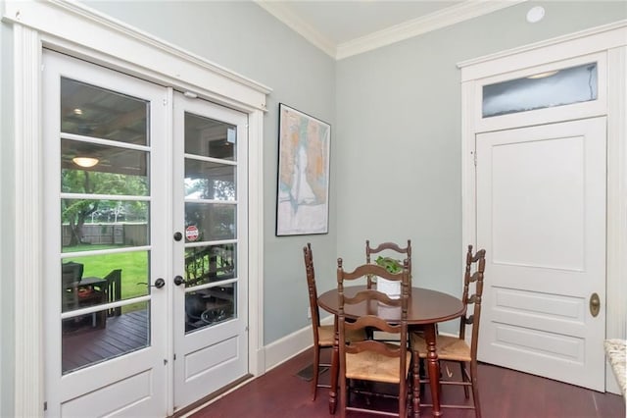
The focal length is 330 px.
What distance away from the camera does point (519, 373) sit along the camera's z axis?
9.01ft

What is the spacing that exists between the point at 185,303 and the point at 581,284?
9.88ft

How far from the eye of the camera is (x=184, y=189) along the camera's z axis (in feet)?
7.64

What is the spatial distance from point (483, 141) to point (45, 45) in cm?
317

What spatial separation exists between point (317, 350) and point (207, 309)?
35.2 inches

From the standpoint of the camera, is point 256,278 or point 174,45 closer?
point 174,45

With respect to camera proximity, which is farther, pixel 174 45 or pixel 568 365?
pixel 568 365

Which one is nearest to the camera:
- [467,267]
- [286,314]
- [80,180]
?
[80,180]

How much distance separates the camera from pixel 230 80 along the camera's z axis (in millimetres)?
2533

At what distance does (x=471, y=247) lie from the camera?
265 cm

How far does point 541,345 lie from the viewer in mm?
2709

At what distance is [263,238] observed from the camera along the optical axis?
9.29 ft

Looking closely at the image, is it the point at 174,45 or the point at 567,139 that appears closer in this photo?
the point at 174,45

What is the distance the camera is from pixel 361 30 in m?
3.37

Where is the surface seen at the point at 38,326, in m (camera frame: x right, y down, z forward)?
(-1.34, 0.57, 1.60)

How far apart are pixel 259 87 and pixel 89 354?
2.19 meters

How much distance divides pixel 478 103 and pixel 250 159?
6.96ft

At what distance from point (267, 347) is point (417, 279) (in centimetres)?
159

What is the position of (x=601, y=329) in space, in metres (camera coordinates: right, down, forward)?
(2.18, 0.91, 2.48)

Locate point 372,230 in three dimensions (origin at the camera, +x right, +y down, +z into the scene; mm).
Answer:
(643, 229, 3557)

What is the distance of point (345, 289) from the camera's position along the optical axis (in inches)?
110

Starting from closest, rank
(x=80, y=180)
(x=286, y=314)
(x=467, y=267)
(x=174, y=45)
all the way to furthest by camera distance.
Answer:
1. (x=80, y=180)
2. (x=174, y=45)
3. (x=467, y=267)
4. (x=286, y=314)

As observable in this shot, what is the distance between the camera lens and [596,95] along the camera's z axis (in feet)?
8.23
